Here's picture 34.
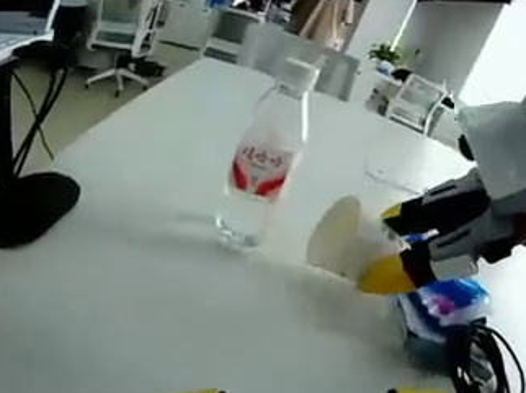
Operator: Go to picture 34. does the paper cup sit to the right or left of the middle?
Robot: right
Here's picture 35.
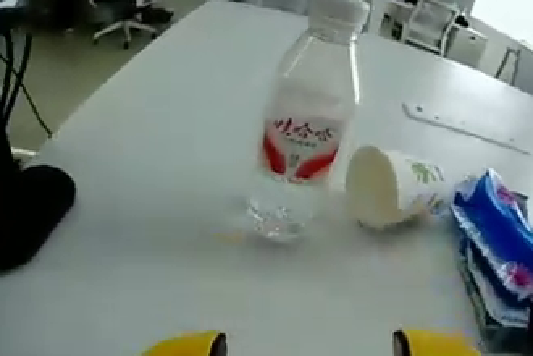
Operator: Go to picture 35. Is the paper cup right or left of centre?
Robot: right
